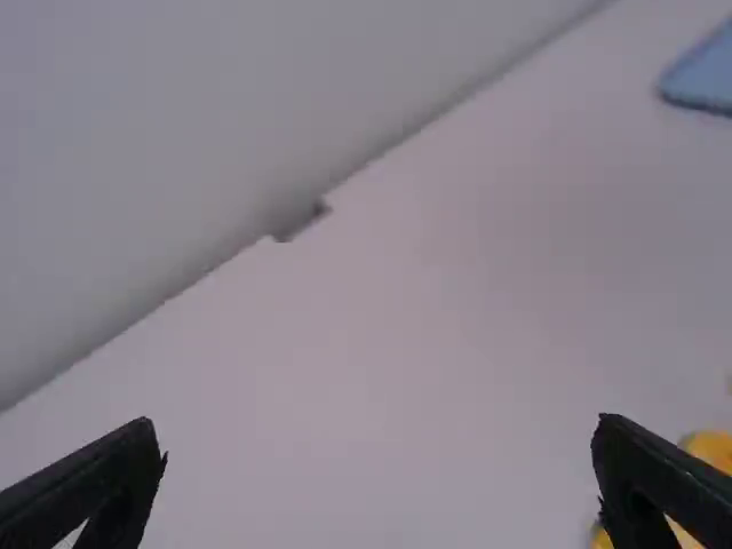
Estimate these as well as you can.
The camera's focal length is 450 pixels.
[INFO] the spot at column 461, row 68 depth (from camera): 552 mm.
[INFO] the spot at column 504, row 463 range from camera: 260 mm.
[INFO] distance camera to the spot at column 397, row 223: 427 mm.
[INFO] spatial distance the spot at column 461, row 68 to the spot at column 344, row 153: 191 mm.
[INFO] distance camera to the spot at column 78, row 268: 391 mm.
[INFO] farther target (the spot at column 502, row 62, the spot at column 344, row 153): The spot at column 502, row 62.
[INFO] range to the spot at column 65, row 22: 310 mm.
